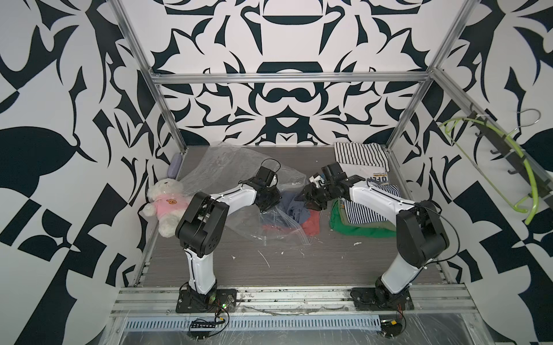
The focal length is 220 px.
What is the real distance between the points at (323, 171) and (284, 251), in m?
0.357
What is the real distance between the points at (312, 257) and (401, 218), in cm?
46.1
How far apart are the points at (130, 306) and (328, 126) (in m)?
1.128
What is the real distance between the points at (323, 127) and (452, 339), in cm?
95.0
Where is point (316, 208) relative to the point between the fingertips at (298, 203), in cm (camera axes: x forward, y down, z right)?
-5.7, 0.6, 6.3
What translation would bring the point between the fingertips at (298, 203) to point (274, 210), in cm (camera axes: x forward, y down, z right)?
2.6, 3.0, -9.7
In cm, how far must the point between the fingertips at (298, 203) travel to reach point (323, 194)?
13.2
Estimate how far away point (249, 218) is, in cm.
91.9
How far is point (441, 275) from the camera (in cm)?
82.9
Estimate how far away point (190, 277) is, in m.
0.611
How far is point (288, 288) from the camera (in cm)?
78.2
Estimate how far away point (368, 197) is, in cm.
59.6
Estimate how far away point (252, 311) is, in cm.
73.3
